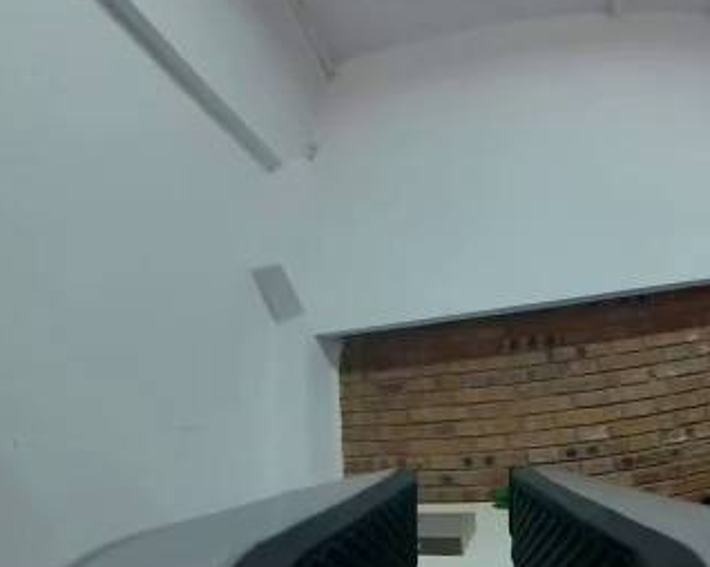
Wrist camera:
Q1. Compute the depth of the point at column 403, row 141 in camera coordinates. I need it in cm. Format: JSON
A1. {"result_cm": 148.6}

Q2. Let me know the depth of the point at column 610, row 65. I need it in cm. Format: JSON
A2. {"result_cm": 114.8}

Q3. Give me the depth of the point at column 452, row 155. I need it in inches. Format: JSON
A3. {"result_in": 52.7}

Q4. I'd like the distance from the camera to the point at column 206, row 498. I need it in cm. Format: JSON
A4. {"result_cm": 88.7}

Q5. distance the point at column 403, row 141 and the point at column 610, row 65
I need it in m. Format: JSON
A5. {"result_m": 1.088}

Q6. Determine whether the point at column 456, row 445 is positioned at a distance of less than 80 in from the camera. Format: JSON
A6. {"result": true}

